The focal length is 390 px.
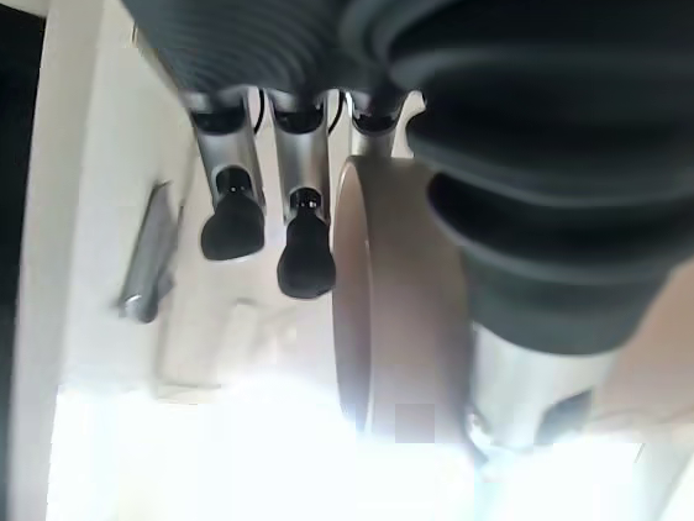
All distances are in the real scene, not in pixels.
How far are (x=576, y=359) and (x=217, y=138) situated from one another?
11.0cm

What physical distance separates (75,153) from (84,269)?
0.13 m

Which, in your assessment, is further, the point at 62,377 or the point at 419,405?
the point at 62,377

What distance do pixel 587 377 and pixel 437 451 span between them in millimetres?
44

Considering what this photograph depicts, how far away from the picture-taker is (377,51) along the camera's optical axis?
63mm

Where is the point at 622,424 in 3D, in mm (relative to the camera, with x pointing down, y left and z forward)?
(43, -72, 94)

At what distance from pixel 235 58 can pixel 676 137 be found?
7.6cm

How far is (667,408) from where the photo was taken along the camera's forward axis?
0.09m

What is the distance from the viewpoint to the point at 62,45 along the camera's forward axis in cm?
31.2

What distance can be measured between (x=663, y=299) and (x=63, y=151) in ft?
1.34

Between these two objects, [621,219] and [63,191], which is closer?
[621,219]

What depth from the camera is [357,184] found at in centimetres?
12.6

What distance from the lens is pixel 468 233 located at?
67 mm

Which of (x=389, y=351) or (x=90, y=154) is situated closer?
(x=389, y=351)

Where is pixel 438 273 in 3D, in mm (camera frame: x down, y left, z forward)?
(3, -22, 93)

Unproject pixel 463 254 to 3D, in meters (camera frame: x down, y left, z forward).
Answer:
(-0.001, -0.022, 0.073)

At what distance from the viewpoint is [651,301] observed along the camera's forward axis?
0.07m

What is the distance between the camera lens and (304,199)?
13.3 centimetres

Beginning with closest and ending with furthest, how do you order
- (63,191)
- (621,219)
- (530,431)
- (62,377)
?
(621,219), (530,431), (63,191), (62,377)

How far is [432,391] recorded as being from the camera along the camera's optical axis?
0.09 metres

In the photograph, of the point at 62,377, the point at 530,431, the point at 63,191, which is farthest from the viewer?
the point at 62,377

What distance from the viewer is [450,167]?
0.07 meters

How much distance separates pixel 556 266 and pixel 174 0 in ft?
0.25
